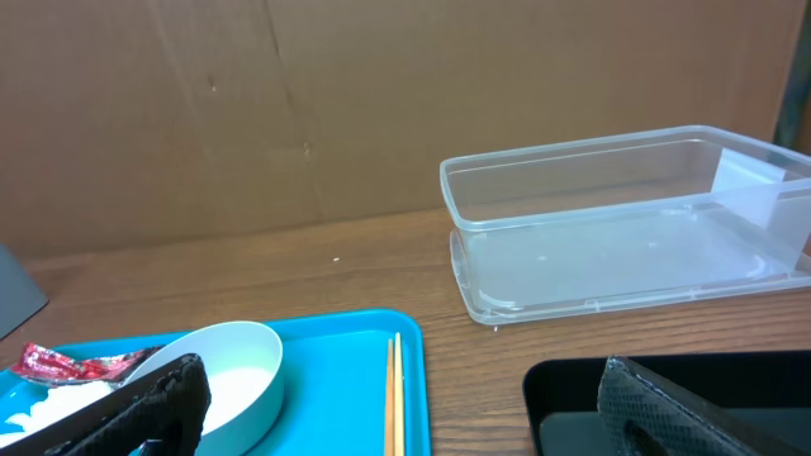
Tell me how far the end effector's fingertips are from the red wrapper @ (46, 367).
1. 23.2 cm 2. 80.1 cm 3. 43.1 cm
3
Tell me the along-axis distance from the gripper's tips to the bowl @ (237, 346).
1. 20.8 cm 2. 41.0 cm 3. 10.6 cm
1
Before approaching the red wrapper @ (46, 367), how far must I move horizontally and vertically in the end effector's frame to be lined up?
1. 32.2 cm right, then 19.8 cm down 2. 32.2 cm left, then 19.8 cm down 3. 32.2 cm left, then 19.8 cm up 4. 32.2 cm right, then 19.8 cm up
2
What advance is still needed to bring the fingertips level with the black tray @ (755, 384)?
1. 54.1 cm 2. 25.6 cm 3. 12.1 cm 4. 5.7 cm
3
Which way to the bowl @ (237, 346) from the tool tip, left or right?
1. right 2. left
2
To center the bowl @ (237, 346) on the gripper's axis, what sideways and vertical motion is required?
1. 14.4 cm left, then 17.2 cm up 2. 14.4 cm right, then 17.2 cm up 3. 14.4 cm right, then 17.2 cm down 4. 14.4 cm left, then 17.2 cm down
4
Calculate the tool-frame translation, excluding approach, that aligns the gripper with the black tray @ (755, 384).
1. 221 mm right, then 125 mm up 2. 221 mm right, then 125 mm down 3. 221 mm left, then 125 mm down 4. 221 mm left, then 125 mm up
2
